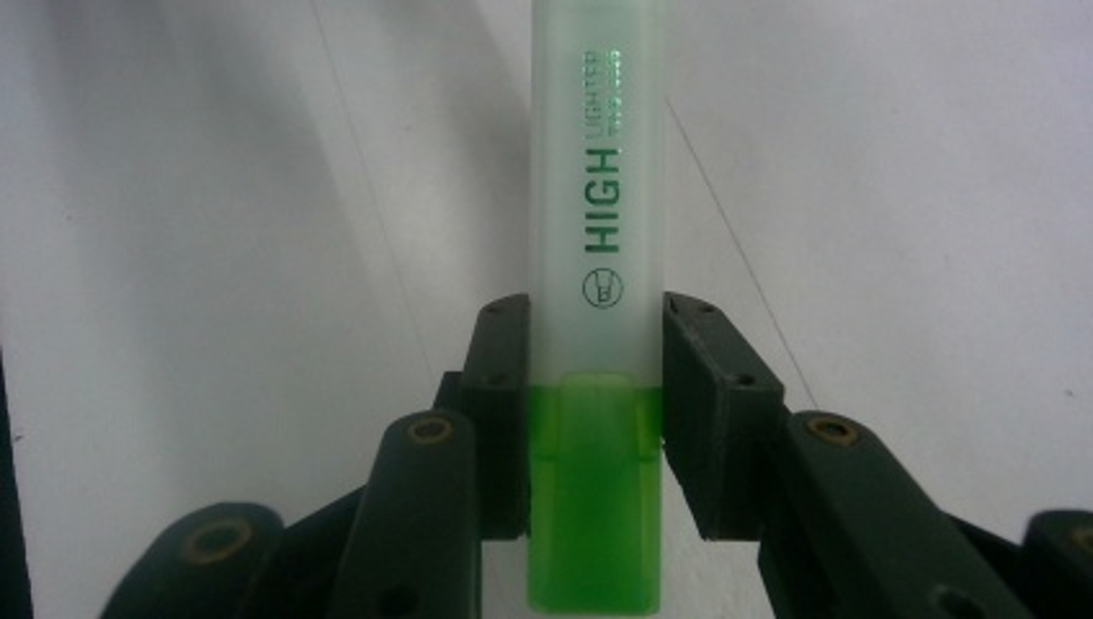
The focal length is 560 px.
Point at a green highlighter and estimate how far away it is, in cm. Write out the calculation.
Pixel: (596, 42)
Opposite edges: (533, 306), (659, 307)
Span in the image = √((659 − 533)² + (307 − 306)²) = 126 px
Actual span ≈ 1.9 cm
Distance from the camera = focal length × actual span / span in the image = 560 × 1.9 / 126 = 8.4 cm
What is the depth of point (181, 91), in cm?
16.7
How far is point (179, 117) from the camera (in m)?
0.165
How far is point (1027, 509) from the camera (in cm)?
13.7
